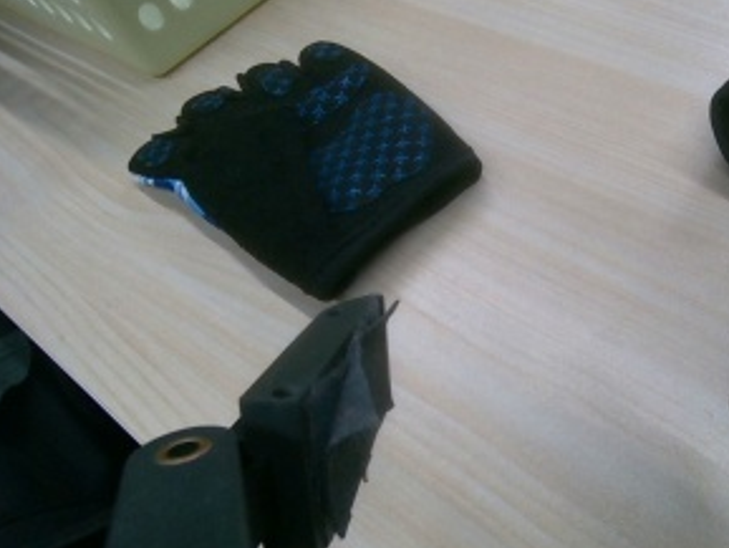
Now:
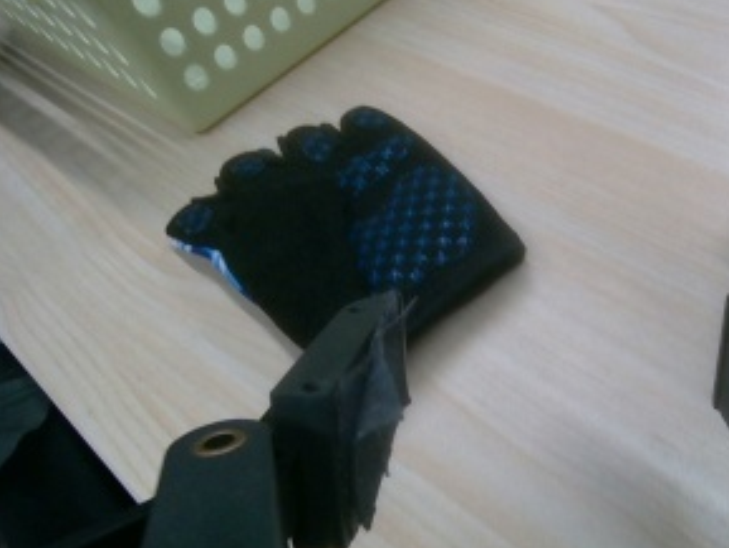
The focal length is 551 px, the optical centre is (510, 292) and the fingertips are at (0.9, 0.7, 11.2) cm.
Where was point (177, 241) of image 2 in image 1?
[140, 176]
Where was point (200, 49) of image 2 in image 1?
out of view
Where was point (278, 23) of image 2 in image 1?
out of view
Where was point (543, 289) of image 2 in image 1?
[500, 201]
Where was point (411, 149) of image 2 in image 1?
[368, 77]
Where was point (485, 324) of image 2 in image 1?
[444, 237]
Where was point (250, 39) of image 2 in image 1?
out of view
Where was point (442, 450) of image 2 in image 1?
[417, 357]
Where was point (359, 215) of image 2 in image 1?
[319, 141]
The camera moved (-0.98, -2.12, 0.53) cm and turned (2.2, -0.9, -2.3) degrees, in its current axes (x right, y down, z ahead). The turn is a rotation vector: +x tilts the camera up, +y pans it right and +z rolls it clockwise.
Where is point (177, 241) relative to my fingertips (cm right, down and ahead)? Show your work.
In image 1: (140, 176)
Lens distortion: small
Corrected for the turn = (140, 176) rotated by (-2.2, 0.9, 2.3) degrees = (160, 185)
Shift in y = 185 - 241 = -56 px
Pixels from centre = 185 - 292 = -107 px
Depth = (focal length · move down - pixels from centre · move ahead) / shift = (551 · (-2.12) - (-107) · 0.53) / (-56) = (-1168.12 - (-56.71)) / (-56) = -1111.41 / (-56) = 19.8 cm
Right of the camera = (x - centre x) · depth / focal length = (177 - 510) · 19.8 / 551 = -12.0 cm
Down from the camera = (y - centre y) · depth / focal length = (241 - 292) · 19.8 / 551 = -1.8 cm
Offset = (right, down, depth) - fingertips = (-12.0, -1.8, 19.8) - (0.9, 0.7, 11.2) = (-12.9, -2.5, 8.6) cm
Is that point where the fingertips would close? no
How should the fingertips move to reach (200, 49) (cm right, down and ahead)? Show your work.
In image 1: out of view, so can't triangulate
Depth ≈ 21.6 cm
Right of the camera ≈ -12.3 cm
Down from the camera ≈ -9.7 cm
Offset = (right, down, depth) - fingertips = (-12.3, -9.7, 21.6) - (0.9, 0.7, 11.2) = (-13.2, -10.4, 10.4) cm
Is that point where the fingertips would close? no
